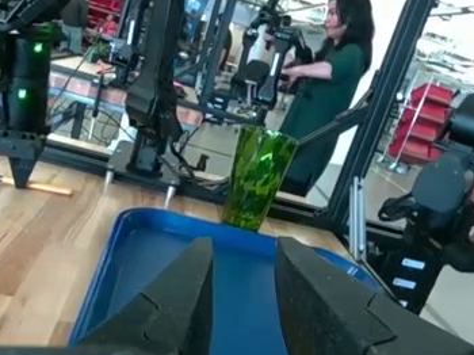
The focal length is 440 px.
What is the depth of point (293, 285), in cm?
8.8
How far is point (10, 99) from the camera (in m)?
0.547
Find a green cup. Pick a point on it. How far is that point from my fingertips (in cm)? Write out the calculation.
Where the fingertips would meet: at (249, 259), depth ≈ 11.0 cm
Green cup: at (264, 147), depth ≈ 66.7 cm
Ahead = object depth - fingertip depth = 66.7 - 11.0 = 55.7 cm
Right of the fingertips ≈ 7.5 cm
Down from the fingertips ≈ -7.3 cm
Distance = √(ahead² + right² + down²) = √(55.7² + 7.5² + (-7.3)²) = 56.7 cm
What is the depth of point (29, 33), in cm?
52.4
